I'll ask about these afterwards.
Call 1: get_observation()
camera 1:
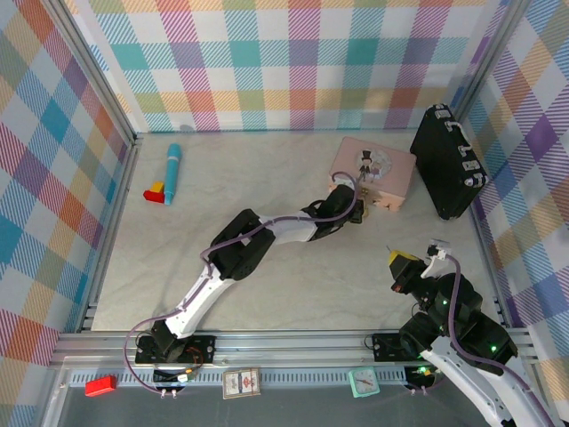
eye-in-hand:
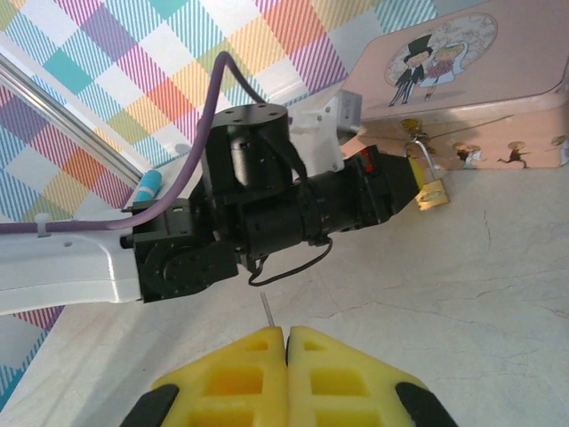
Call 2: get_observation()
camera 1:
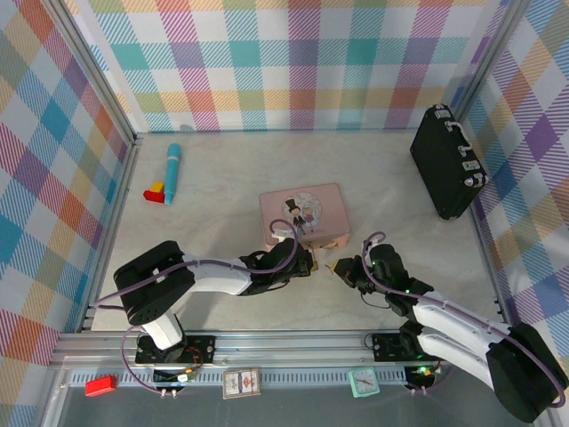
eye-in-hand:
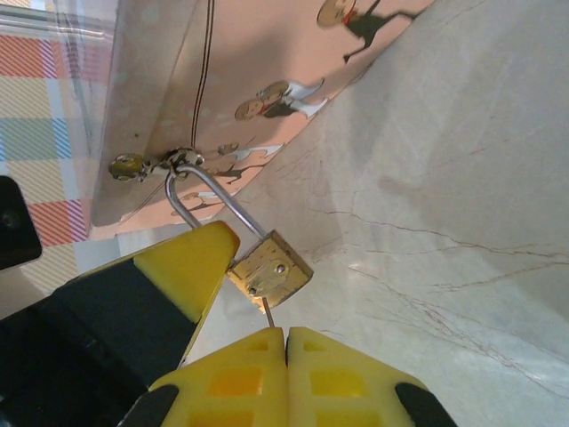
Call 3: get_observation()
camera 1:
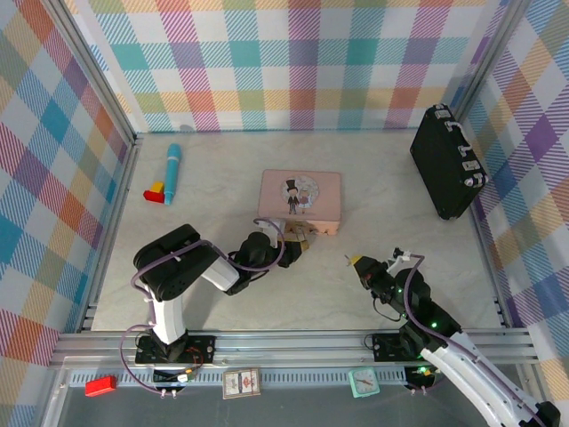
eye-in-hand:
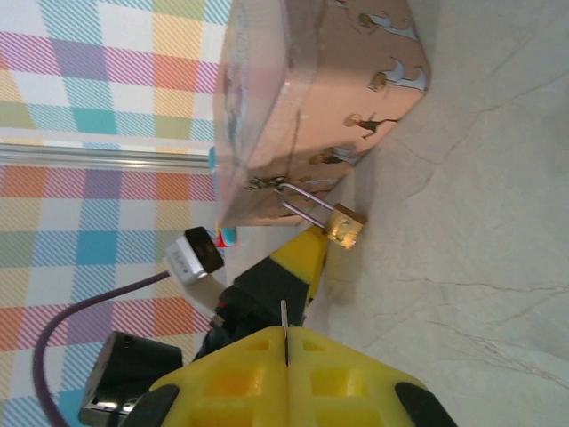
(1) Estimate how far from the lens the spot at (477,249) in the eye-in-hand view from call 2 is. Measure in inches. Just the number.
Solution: 4.1
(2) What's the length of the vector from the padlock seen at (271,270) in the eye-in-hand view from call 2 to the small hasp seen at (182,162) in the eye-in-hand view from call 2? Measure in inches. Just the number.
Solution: 2.3
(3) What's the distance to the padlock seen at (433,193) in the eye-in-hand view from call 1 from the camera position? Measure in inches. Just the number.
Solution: 14.0
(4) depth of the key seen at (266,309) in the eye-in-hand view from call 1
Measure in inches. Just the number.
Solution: 16.0
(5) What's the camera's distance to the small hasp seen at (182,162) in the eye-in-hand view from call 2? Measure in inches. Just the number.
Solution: 5.6
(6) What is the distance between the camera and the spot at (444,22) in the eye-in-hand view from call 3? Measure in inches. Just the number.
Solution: 7.4
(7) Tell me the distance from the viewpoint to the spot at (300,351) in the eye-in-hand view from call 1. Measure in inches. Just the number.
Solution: 3.0
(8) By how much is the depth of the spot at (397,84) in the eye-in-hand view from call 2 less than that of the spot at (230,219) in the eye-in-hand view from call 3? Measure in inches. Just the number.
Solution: 8.9
